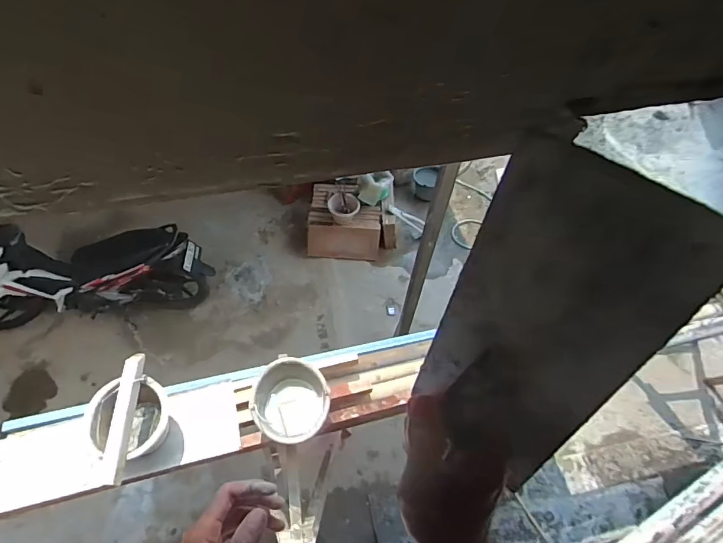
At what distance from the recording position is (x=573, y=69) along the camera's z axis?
26.0cm

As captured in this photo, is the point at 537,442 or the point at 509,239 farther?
the point at 537,442

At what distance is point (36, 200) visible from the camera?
0.231m

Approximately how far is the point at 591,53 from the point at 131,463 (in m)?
1.486

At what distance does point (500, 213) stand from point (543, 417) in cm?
15.1

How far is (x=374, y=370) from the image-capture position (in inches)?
61.51

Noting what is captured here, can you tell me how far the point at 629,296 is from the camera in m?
0.208

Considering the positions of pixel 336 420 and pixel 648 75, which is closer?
pixel 648 75

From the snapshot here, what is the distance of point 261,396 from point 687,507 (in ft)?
4.262

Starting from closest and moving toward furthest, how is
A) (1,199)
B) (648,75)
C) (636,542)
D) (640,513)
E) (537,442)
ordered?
(1,199) → (648,75) → (537,442) → (636,542) → (640,513)

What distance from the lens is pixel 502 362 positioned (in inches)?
11.18

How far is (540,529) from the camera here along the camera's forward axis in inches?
93.23

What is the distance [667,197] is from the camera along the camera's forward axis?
0.577ft

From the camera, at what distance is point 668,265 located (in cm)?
18.7

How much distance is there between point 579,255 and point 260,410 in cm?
121.1

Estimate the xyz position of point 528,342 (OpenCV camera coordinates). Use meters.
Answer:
(0.097, 0.043, 0.268)

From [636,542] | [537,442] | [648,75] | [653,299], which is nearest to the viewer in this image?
[653,299]

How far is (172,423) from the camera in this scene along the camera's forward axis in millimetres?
1347

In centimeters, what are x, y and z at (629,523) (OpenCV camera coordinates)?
(134.7, 128.3, 230.1)

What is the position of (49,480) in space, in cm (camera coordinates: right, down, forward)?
(-98.3, 66.0, 125.4)

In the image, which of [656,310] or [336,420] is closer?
[656,310]

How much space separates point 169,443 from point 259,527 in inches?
44.58

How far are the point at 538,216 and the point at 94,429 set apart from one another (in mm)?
1373
